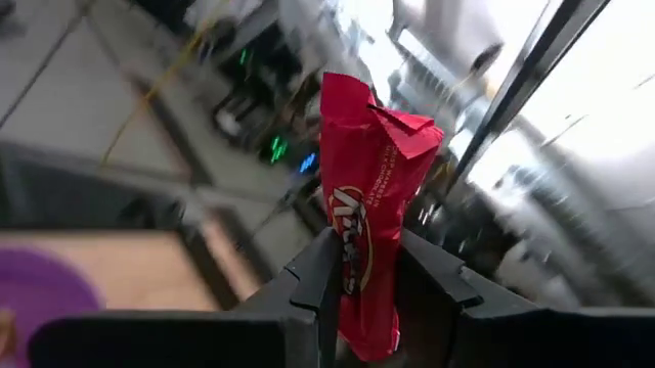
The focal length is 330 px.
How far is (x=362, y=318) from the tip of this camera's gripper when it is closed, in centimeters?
2.3

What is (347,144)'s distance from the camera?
94mm

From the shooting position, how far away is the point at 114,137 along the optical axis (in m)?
2.458

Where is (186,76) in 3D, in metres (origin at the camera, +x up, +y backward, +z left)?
(1.485, -4.407, 1.917)

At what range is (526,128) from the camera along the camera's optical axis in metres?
3.401

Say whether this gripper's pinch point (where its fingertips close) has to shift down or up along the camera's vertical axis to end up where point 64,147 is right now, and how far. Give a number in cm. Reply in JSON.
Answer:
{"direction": "up", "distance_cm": 25.7}

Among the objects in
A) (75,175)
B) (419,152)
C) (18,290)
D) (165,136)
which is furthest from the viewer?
(165,136)

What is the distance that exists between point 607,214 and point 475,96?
1.822 meters

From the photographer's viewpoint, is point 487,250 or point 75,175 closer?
point 75,175

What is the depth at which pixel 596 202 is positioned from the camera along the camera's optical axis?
134.20 inches

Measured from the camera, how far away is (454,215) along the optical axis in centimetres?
405.6

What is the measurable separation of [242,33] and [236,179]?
6.503 feet

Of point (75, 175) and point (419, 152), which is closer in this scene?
point (419, 152)

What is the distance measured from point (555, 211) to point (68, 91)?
464.4cm

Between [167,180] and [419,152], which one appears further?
[167,180]

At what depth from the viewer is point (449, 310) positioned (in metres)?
0.060

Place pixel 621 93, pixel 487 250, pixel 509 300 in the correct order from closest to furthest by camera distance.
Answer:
pixel 509 300 → pixel 621 93 → pixel 487 250

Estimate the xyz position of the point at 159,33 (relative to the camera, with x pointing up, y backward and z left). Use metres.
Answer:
(2.018, -4.301, 2.240)

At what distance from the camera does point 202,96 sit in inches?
173.45

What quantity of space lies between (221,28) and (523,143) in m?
3.942

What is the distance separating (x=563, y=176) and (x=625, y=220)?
699 mm

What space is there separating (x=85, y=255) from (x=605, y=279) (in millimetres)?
4569

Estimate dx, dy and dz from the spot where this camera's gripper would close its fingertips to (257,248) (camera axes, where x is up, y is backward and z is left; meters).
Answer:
(-0.548, -2.931, 0.678)

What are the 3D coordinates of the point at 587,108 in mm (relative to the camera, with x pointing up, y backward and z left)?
(653, -2731, -2147)

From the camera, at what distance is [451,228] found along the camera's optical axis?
408.1cm

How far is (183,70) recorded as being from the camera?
4402 mm

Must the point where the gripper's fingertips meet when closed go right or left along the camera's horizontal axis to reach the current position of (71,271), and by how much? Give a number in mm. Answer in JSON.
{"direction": "left", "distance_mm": 309}
